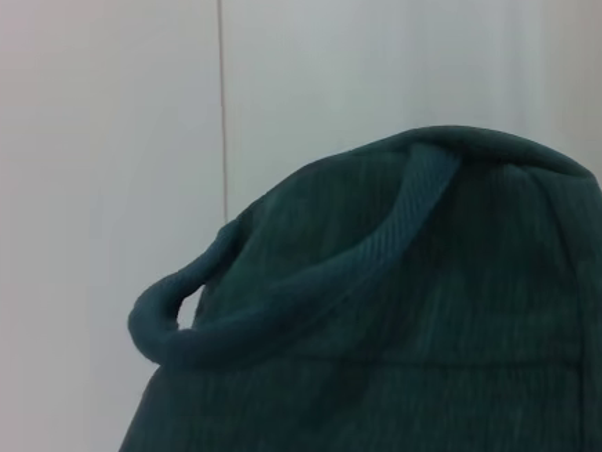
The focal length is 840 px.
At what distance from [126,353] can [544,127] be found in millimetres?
776

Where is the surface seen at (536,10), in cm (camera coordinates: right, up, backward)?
(31.9, 29.1, -114.4)

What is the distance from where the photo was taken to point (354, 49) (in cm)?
80.4

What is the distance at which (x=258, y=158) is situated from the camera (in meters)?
0.692

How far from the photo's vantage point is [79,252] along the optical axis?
552mm

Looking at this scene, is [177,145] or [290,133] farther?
[290,133]

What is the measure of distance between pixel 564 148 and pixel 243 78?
0.687 metres

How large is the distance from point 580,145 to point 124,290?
0.897m

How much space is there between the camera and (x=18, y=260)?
1.696ft

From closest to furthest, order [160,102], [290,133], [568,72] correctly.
[160,102]
[290,133]
[568,72]

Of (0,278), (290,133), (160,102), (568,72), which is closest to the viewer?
(0,278)

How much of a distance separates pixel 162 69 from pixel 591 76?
0.904 meters

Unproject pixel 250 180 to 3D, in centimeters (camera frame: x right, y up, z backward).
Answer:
(-4.1, 3.7, -68.4)

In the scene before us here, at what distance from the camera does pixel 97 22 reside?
1.868 feet

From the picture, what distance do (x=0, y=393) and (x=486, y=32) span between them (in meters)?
0.739

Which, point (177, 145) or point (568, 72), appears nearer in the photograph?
point (177, 145)

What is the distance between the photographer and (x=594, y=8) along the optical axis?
1.328 metres

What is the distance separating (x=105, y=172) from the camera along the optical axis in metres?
0.570

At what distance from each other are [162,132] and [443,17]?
45.3cm

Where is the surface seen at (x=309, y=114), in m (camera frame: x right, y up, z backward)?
(0.008, 0.099, -0.747)

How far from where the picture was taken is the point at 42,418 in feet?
1.725

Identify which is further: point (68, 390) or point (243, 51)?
point (243, 51)

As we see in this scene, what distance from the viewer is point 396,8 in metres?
0.864
